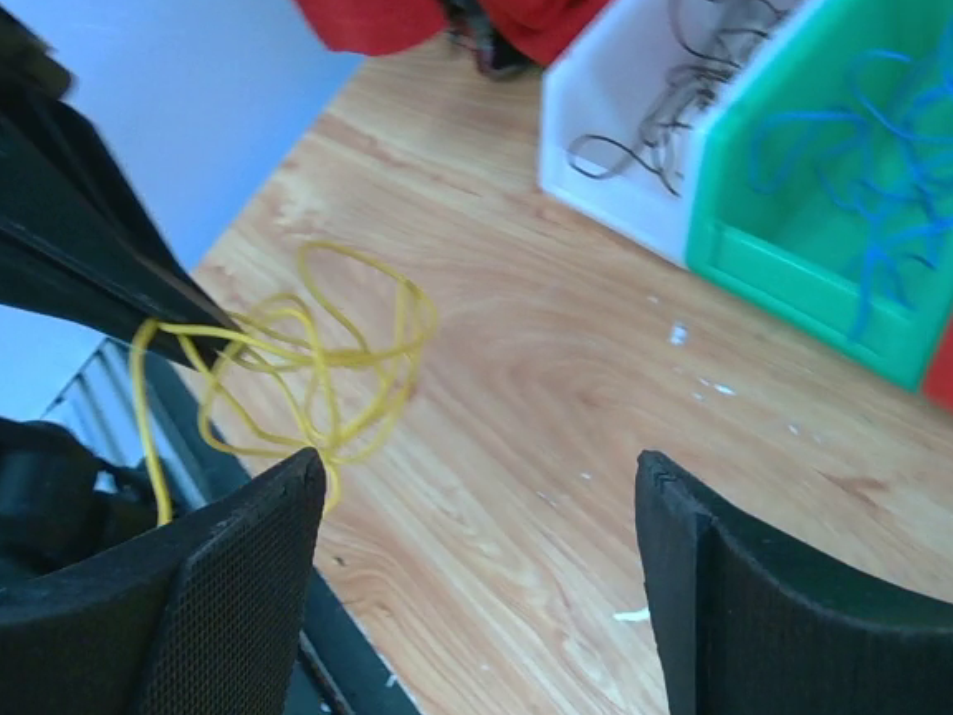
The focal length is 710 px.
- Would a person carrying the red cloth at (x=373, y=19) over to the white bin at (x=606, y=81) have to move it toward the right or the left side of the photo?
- Right.
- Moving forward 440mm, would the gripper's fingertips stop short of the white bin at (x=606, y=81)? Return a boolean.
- False
